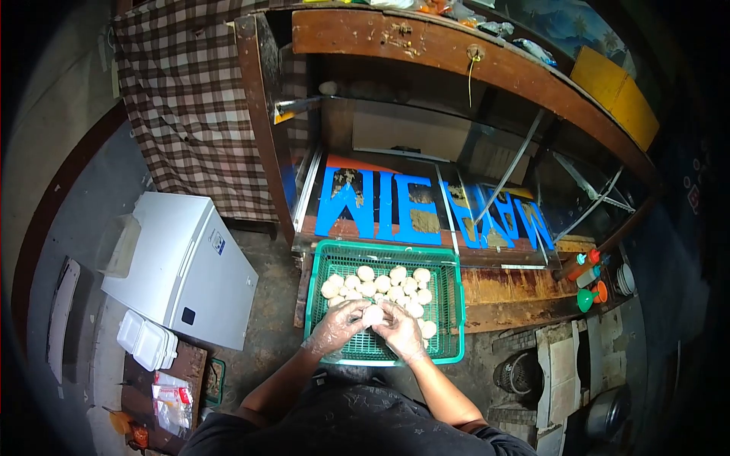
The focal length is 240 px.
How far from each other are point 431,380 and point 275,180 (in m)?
0.49

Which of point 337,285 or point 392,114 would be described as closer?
point 337,285

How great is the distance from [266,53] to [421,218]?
0.54 meters

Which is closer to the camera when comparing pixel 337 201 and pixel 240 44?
pixel 240 44

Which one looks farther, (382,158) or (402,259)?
(382,158)

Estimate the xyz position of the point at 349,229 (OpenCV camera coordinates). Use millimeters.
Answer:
(-24, 12, 595)

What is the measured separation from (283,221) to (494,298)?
2.236ft

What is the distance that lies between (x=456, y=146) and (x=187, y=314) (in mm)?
1183

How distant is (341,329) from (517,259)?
56.0 cm

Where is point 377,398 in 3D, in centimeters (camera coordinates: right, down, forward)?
(3.5, 32.3, 35.0)

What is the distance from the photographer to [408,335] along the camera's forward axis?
1.394 ft

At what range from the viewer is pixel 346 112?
69.0cm

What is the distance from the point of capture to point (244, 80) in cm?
25.5

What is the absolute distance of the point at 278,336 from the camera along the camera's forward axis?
1.32 meters

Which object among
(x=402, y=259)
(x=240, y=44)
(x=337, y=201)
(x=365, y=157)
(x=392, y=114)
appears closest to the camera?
(x=240, y=44)

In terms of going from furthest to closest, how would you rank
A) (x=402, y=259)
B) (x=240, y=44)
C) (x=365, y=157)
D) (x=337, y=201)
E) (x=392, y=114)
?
(x=365, y=157) → (x=392, y=114) → (x=337, y=201) → (x=402, y=259) → (x=240, y=44)

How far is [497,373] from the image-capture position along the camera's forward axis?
118.9 centimetres

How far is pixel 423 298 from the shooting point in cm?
61.0

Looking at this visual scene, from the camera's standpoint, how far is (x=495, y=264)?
57.6cm

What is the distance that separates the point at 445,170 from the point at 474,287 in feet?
1.37

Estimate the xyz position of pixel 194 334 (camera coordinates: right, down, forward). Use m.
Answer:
(-0.669, 0.447, 0.709)

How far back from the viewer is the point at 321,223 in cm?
60.2

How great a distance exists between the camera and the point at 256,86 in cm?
26.5
